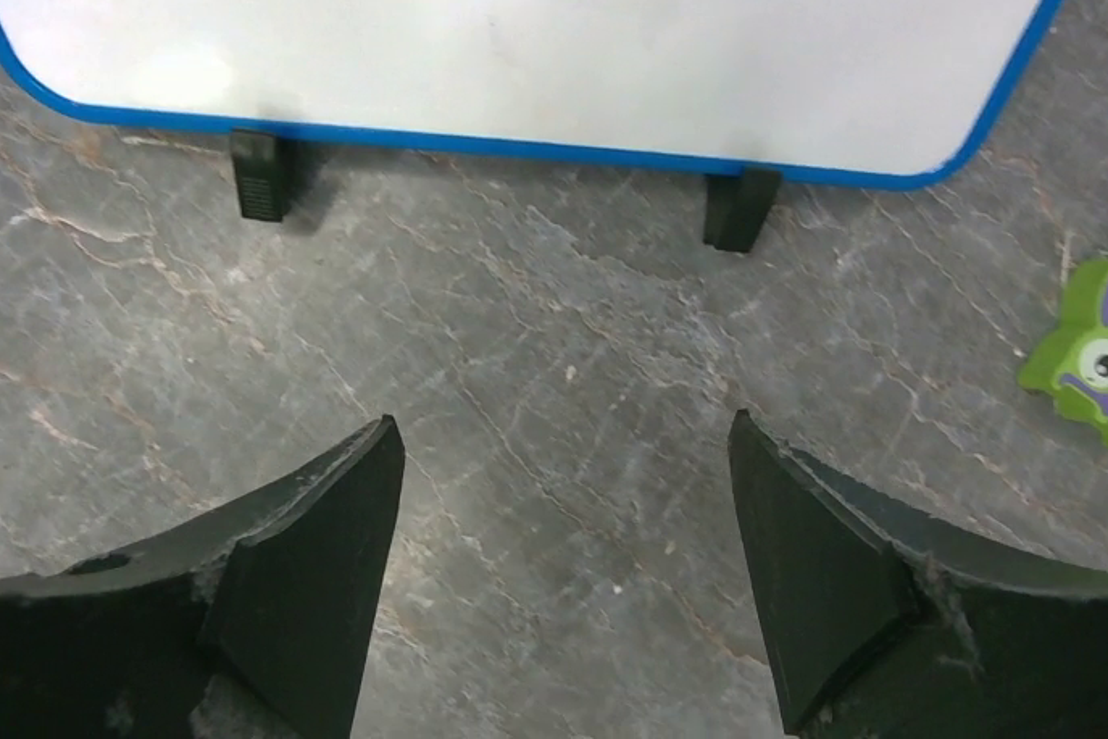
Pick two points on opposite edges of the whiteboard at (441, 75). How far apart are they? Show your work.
Real span ≈ 29.9 cm
Edge pixels: (13, 75), (1016, 75)
Span in the image = 1016 - 13 = 1003 px
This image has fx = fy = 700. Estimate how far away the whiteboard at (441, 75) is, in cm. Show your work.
Depth = focal length × real span / span in the image = 700 × 29.9 / 1003 = 20.9 cm
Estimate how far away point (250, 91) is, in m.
0.209
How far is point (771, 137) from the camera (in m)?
0.221
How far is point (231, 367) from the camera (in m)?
0.239
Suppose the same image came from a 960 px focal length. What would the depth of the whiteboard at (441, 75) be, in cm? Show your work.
Depth = focal length × real span / span in the image = 960 × 29.9 / 1003 = 28.6 cm
